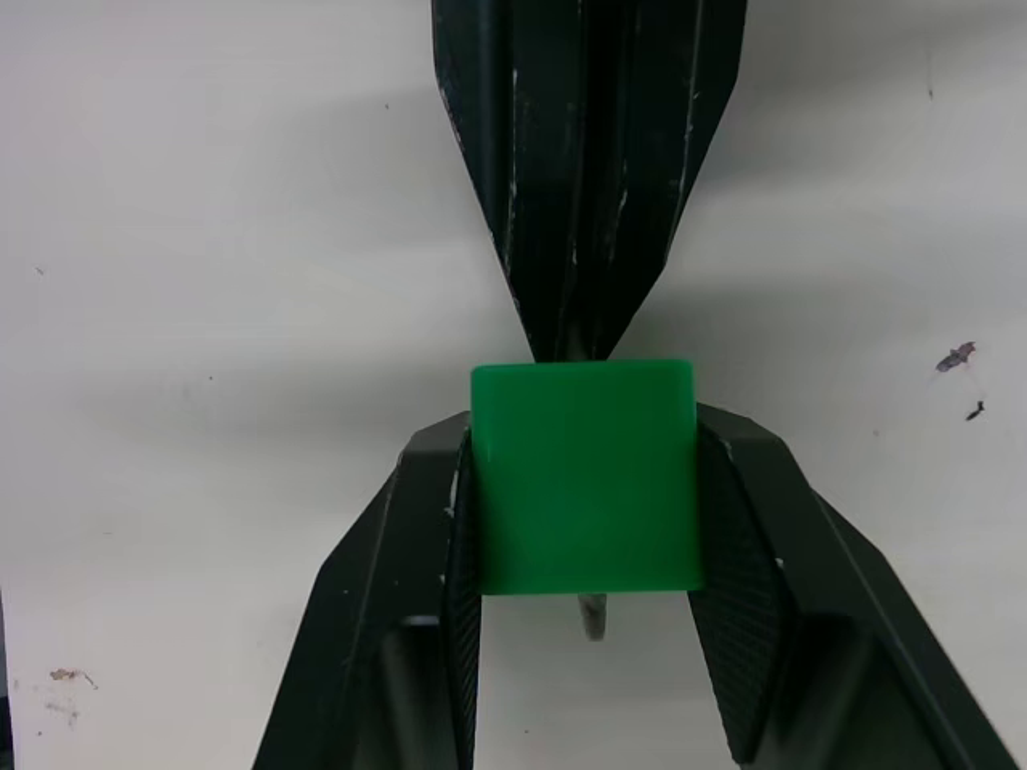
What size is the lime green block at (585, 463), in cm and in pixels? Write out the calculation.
True size ≈ 2.8 cm
Edge pixels: (582, 362), (590, 591)
Apparent size = √((590 − 582)² + (591 − 362)²) = 229 px
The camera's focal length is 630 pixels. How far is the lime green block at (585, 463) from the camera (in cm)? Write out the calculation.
Distance = focal length × true size ÷ apparent size = 630 × 2.8 ÷ 229 = 7.7 cm
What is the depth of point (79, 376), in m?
0.108
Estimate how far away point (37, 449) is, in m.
0.107
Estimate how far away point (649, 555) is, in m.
0.077
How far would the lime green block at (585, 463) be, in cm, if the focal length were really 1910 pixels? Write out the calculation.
Distance = focal length × true size ÷ apparent size = 1910 × 2.8 ÷ 229 = 23.4 cm
